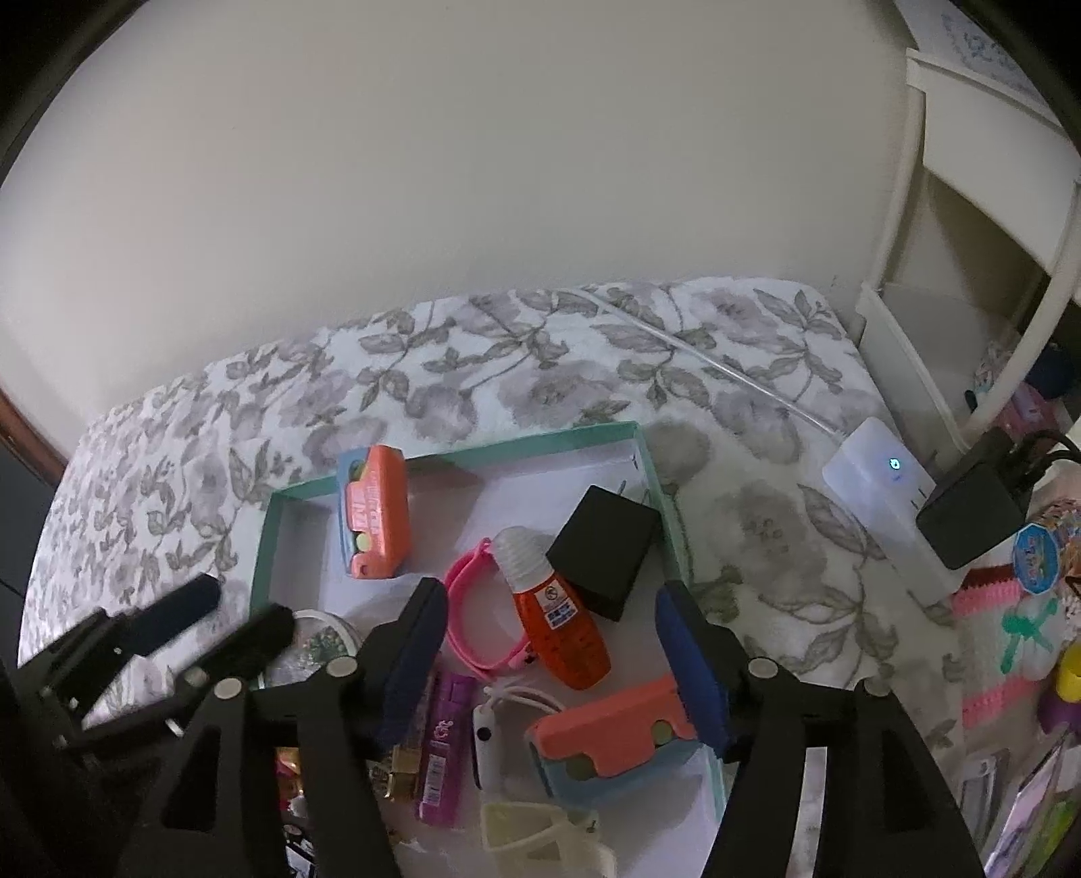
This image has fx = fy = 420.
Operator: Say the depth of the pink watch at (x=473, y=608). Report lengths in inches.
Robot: 7.9 in
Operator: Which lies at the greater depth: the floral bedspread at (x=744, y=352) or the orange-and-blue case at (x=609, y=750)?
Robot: The floral bedspread
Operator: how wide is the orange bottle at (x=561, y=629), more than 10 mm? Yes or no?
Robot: Yes
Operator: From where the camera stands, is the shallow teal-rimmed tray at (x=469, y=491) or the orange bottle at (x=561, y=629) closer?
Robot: The orange bottle
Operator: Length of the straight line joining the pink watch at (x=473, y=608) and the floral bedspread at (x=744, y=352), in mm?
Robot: 250 mm
